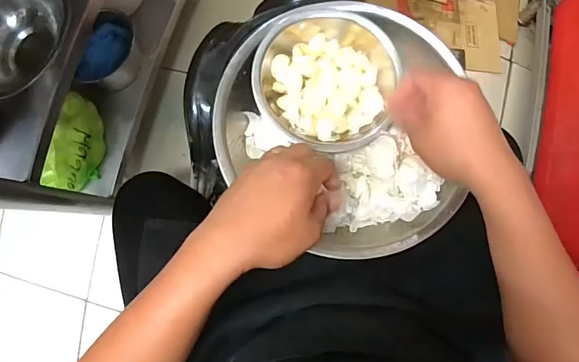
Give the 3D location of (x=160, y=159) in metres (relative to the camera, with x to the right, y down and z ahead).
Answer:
(-0.316, -0.059, 1.088)

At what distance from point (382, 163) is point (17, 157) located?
0.47 m

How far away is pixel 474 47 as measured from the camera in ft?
3.70

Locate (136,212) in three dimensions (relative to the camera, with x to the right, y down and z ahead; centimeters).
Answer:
(-24.9, 4.5, 71.0)

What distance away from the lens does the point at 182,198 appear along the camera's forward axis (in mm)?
743

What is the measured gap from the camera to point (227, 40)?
1.948 feet

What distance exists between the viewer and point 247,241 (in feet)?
1.23

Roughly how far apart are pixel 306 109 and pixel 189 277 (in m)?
0.26

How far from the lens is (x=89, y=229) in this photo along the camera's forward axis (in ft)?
3.44

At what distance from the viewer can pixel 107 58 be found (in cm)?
84.6

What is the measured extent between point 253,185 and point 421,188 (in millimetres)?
223

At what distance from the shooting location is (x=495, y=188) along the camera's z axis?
14.43 inches

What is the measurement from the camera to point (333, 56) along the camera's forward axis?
553 mm

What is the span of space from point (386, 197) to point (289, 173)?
0.18 m

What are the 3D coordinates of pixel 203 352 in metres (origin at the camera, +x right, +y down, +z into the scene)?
(-0.090, 0.172, 0.436)

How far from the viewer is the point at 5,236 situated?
103.2 cm
